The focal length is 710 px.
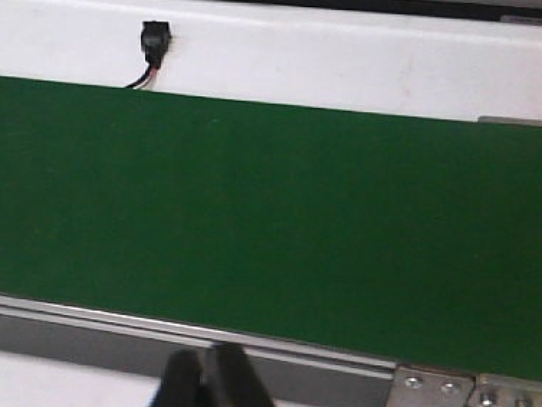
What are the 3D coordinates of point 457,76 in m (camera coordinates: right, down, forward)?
(0.131, -0.090, 0.521)

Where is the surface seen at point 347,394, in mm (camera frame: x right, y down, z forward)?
(37, 95, 356)

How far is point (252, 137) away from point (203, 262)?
0.085m

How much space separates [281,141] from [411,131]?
0.071 metres

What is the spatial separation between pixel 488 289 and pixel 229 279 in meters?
0.120

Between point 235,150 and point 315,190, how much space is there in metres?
0.052

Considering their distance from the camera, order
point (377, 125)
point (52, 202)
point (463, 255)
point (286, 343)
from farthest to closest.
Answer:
point (377, 125)
point (52, 202)
point (463, 255)
point (286, 343)

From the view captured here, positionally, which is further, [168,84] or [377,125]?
[168,84]

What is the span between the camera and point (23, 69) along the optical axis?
1.766 feet

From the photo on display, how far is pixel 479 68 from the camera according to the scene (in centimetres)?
52.6

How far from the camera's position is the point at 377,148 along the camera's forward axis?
1.286ft

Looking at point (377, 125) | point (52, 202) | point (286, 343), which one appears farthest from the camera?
point (377, 125)

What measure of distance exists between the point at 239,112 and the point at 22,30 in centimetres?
25.6

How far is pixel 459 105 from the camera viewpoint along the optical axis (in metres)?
0.506

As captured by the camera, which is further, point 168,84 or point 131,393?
point 168,84

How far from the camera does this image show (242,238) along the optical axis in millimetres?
359

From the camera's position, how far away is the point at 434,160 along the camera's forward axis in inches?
15.22

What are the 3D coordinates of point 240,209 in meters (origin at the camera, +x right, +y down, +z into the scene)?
(-0.016, 0.003, 0.370)

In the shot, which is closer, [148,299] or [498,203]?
[148,299]

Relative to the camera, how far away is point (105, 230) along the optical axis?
1.190ft

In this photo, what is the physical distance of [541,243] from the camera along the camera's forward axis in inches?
13.99

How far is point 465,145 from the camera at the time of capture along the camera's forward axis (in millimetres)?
392

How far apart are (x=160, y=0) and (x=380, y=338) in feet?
1.215
